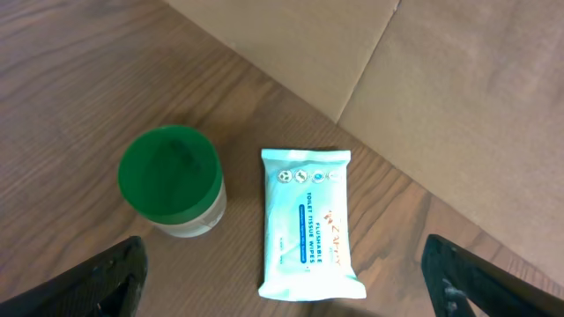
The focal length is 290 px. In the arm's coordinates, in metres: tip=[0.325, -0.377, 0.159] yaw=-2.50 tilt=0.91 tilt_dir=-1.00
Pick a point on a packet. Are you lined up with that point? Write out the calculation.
Packet: pixel (308, 269)
Where the gripper would land if it went straight down: (261, 288)
Offset right in the picture ≈ 0.037 m
Offset up in the picture ≈ 0.013 m
Picture right, in the arm's axes = (cos(yaw), sin(yaw)) = (cos(-2.50), sin(-2.50)) = (-0.801, -0.598)
Picture up, in the arm's axes = (-sin(yaw), cos(yaw)) = (0.598, -0.801)
Move = offset right * picture right + offset up * picture up = 0.037 * (-0.801, -0.598) + 0.013 * (0.598, -0.801) = (-0.022, -0.033) m
New position = tip + move = (0.325, -0.377) + (-0.022, -0.033) = (0.303, -0.410) m
Distance to move = sqrt((-0.022)^2 + (-0.033)^2) = 0.040 m
Lined up (within 0.02 m)? 0.040 >= 0.02, so no
